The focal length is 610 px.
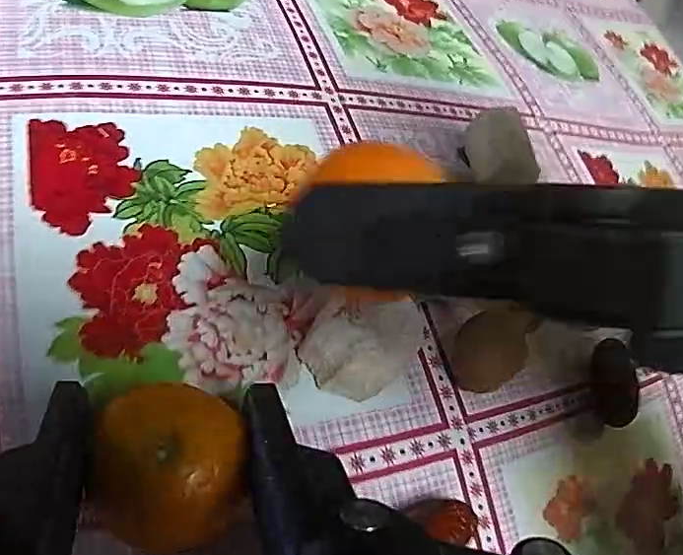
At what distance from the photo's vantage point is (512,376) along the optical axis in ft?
0.54

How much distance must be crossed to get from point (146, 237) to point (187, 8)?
105 millimetres

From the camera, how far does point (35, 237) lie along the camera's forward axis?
5.27 inches

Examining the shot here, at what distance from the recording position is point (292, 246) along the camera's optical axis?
108 millimetres

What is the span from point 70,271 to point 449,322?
0.11 m

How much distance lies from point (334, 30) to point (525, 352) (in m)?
0.15

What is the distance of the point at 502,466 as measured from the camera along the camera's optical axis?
16.3cm

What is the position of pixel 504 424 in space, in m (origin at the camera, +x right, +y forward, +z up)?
(0.049, 0.171, -0.042)

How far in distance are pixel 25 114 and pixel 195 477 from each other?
0.379 feet

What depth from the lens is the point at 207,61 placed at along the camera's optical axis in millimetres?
192

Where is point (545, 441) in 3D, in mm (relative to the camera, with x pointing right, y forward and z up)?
(65, 175, -49)

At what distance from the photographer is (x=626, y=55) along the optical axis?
375 millimetres

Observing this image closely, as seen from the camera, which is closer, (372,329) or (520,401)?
(372,329)

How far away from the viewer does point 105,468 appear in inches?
3.86

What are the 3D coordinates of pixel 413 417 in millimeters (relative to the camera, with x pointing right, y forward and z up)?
(20, 158, -36)

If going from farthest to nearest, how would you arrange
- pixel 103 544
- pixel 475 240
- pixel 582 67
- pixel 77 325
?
1. pixel 582 67
2. pixel 77 325
3. pixel 103 544
4. pixel 475 240

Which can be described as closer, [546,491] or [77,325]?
[77,325]

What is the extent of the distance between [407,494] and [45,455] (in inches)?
3.61

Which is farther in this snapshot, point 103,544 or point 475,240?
point 103,544

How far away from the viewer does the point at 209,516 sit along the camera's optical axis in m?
0.10

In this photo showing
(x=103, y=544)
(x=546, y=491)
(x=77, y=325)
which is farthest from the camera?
(x=546, y=491)

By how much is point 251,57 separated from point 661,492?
0.21 m

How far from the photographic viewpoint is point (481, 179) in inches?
8.42
